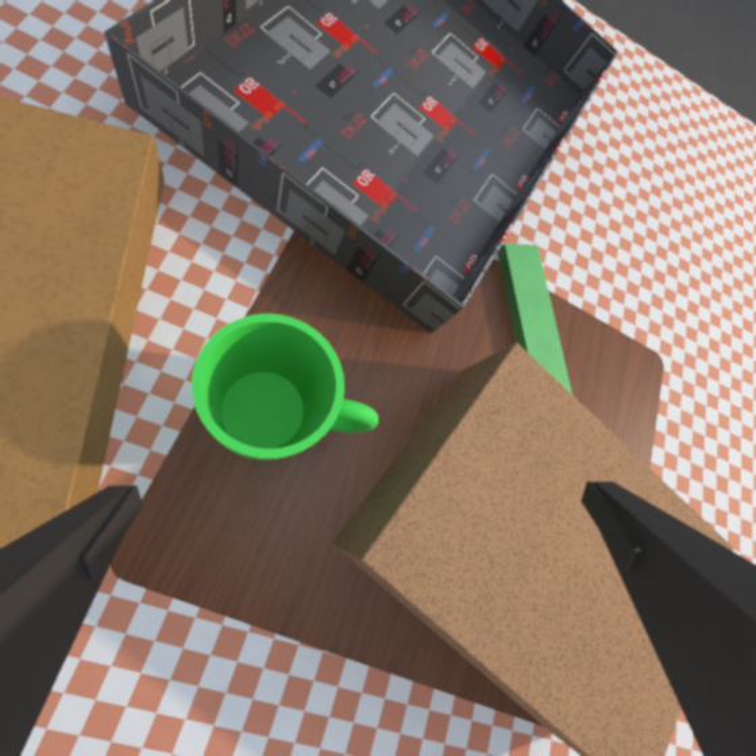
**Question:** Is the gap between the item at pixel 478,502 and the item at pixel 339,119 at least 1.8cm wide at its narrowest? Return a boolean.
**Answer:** true

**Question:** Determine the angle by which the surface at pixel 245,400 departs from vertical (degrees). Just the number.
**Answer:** 90

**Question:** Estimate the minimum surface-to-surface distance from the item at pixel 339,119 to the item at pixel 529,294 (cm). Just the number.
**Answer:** 1.0

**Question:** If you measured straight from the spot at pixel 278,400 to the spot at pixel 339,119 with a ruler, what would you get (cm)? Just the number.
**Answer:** 24.6

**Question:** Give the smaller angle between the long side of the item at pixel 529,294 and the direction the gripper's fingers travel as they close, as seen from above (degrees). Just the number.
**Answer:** 83

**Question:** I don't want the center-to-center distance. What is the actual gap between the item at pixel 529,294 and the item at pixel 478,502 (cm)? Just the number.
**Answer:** 2.0

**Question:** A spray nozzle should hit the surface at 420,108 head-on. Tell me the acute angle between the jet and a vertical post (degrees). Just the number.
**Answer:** 0

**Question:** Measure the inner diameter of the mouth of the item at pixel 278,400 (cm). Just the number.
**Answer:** 6.4

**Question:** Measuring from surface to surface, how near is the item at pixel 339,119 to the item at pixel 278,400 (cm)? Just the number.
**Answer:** 8.9

